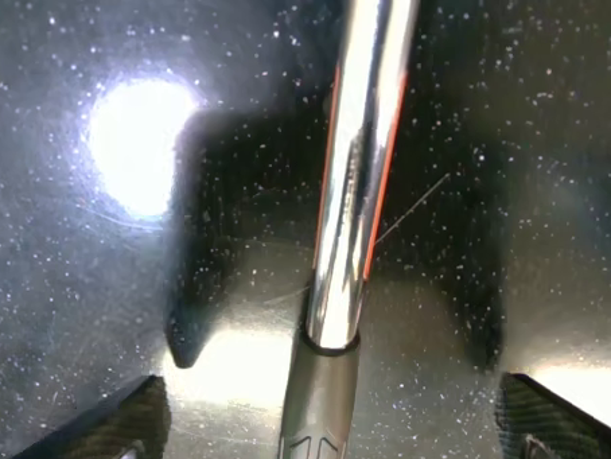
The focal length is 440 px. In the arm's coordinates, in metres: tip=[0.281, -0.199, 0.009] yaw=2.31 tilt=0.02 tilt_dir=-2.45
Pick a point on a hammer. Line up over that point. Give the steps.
Hammer: pixel (355, 162)
Where the gripper would land: (334, 381)
Error right in the image ≈ 0.003 m
Error up in the image ≈ 0.052 m
Image right, in the arm's axes = (cos(yaw), sin(yaw)) = (cos(2.31), sin(2.31)) = (-0.674, 0.739)
Image up, in the arm's axes = (-sin(yaw), cos(yaw)) = (-0.739, -0.674)
Move = error right * image right + error up * image up = 0.003 * (-0.674, 0.739) + 0.052 * (-0.739, -0.674) = (-0.040, -0.033) m
Target = tip + move = (0.281, -0.199) + (-0.040, -0.033) = (0.241, -0.232) m
Distance to move = sqrt((-0.040)^2 + (-0.033)^2) = 0.052 m
Lined up to begin with (within 0.02 m)? 0.052 >= 0.02, so no
